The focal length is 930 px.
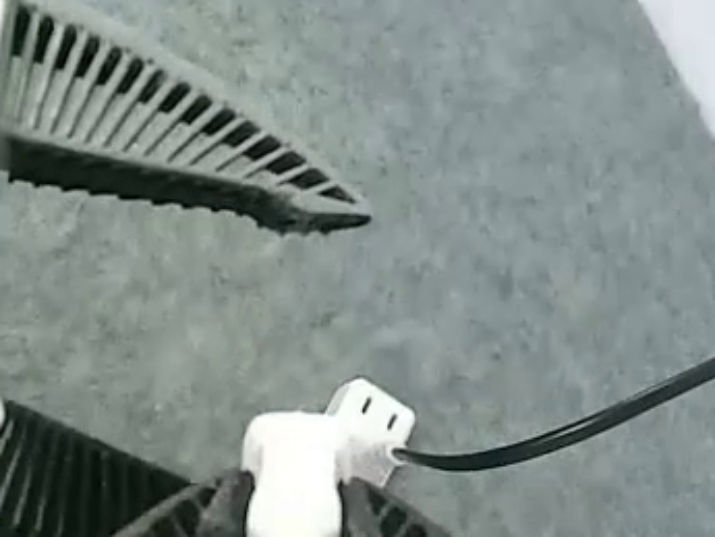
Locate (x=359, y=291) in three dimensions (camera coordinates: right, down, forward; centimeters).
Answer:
(0.1, 1.0, 39.3)

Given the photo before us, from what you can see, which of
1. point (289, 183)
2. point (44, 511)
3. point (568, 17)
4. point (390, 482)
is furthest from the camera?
point (568, 17)

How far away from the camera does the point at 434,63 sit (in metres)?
0.46

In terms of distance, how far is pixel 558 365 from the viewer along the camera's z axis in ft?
1.39

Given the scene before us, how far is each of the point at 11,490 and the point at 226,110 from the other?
0.06 metres

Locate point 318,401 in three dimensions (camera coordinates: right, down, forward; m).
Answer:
(-0.016, 0.053, 0.367)

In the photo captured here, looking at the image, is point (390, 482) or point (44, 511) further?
point (390, 482)

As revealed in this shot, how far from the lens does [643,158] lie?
49.6cm

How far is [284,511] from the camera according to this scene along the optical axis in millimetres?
109

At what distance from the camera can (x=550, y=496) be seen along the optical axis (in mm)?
394

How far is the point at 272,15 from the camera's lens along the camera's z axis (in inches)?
16.86

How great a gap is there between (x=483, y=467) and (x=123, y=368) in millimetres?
147

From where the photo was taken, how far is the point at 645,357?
0.45 m

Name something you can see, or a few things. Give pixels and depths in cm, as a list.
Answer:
- small white outlet socket (369, 419): 34.8 cm
- white two-prong plug (291, 531): 10.7 cm

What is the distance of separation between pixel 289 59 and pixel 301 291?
0.11 metres

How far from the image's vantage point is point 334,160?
0.41 m

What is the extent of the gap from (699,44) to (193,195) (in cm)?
44.3

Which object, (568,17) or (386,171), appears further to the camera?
(568,17)
